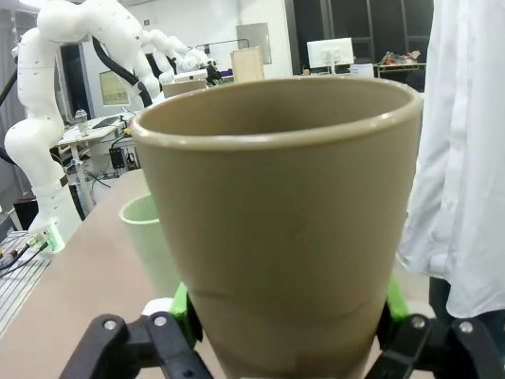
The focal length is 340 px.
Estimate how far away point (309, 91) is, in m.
0.114
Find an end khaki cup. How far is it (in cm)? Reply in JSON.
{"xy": [279, 179], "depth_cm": 5.7}
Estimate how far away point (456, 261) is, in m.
0.461
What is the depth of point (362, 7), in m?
5.486
